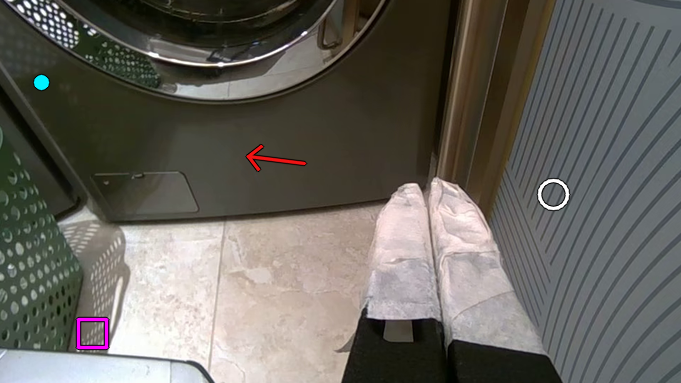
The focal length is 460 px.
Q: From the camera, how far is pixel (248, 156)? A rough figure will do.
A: 839 mm
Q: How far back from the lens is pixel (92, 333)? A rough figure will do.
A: 810 mm
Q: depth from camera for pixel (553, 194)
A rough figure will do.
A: 313 mm
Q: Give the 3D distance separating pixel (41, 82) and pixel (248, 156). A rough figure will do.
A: 314 mm
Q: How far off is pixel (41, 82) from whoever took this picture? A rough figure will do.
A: 728 mm
